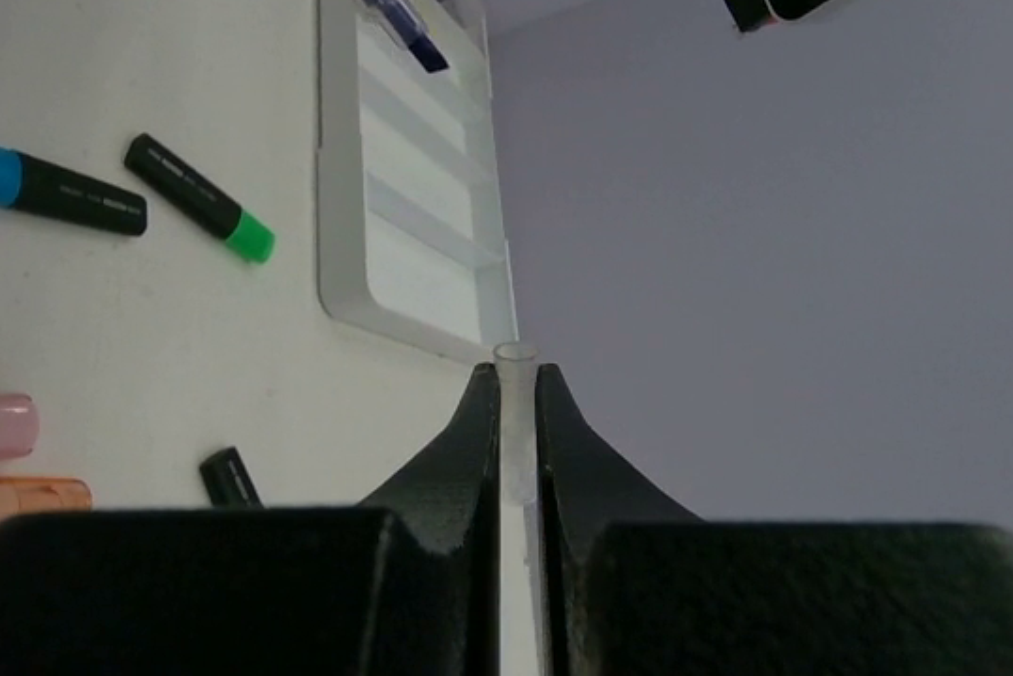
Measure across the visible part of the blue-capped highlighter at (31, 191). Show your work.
Physical size ~ 2.5 cm
Edge pixels: (25, 211), (41, 161)
Apparent size = sqrt((41 - 25)**2 + (211 - 161)**2) = 52 px
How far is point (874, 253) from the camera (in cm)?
74.6
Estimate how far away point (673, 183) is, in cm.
86.0
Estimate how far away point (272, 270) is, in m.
0.50
